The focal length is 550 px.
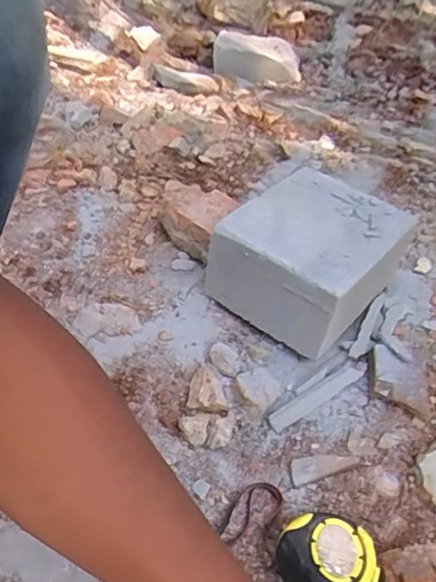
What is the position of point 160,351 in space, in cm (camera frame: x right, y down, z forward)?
(-6.4, 6.9, 60.8)

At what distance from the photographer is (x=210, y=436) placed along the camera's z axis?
1.796ft

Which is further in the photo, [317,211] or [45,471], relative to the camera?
[317,211]

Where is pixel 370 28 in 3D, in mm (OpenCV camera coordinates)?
(338, -572, 1318)

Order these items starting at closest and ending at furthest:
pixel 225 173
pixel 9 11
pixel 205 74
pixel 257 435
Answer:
1. pixel 9 11
2. pixel 257 435
3. pixel 225 173
4. pixel 205 74

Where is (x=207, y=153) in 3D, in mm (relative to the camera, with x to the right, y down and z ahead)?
(-17, -210, 898)

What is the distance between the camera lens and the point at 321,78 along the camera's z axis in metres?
1.20

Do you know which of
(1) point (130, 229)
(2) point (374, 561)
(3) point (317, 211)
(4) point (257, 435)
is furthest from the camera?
(1) point (130, 229)

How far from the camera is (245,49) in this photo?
1.20m

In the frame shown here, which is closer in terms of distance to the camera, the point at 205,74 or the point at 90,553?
the point at 90,553

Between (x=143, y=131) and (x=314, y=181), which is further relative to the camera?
(x=143, y=131)

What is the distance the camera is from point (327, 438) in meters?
0.55

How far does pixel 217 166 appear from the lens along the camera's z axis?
0.88 meters

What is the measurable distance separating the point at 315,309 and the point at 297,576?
25.8cm

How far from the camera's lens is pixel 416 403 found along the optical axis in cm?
56.4

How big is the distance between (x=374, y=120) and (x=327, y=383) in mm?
676

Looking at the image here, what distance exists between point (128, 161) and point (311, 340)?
0.47 m

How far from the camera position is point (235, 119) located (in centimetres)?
97.3

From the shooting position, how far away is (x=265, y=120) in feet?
3.14

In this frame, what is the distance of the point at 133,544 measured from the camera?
0.805 ft

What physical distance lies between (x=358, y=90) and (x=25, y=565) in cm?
108.9

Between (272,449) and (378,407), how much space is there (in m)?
0.12

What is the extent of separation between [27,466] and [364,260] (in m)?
0.43
